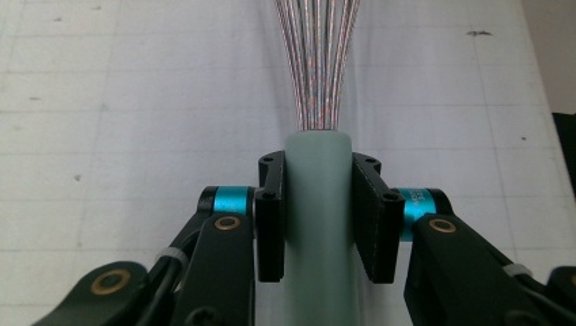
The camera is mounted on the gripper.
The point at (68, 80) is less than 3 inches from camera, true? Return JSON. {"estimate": false}
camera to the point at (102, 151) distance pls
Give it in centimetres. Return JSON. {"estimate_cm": 12}
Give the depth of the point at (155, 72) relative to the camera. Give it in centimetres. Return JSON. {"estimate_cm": 13}
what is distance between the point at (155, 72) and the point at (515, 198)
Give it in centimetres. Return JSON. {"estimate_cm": 16}
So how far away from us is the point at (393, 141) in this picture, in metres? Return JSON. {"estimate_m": 0.12}
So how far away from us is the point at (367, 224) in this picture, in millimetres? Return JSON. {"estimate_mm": 74}
